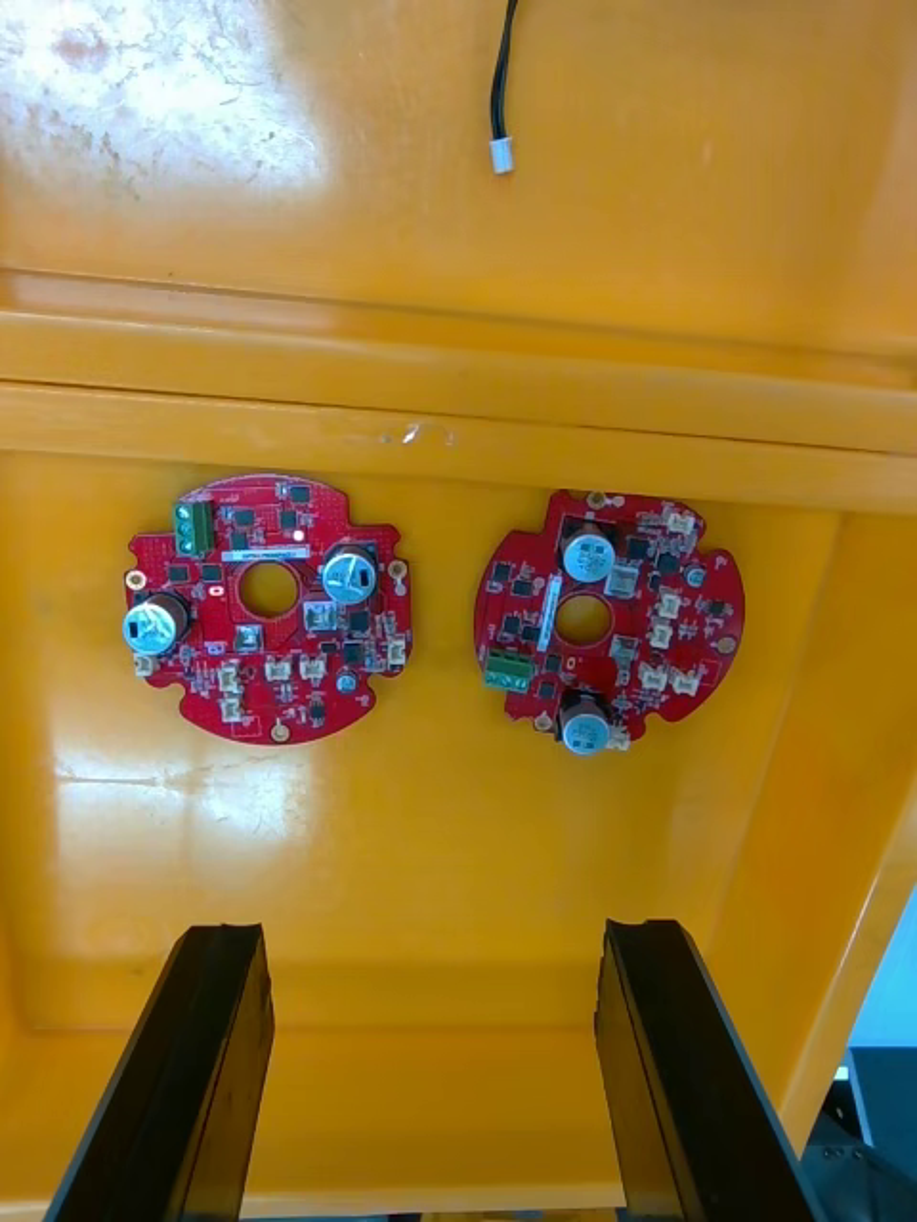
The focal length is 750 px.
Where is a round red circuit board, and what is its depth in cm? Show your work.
Position in the image: (673, 625)
Edge pixels: (480, 591), (738, 644)
Apparent size = sqrt((738 - 480)^2 + (644 - 591)^2) = 263 px
Physical size ≈ 9.0 cm
Distance from the camera = focal length * physical size / apparent size = 750 * 9.0 / 263 = 25.7 cm
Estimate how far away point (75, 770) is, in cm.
27.5
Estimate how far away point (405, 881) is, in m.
0.306
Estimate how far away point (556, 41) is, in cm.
19.9
